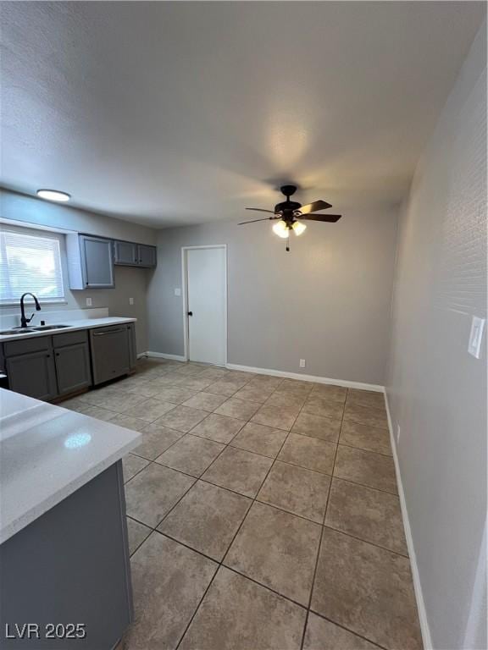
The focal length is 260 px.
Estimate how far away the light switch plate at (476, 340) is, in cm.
87.1
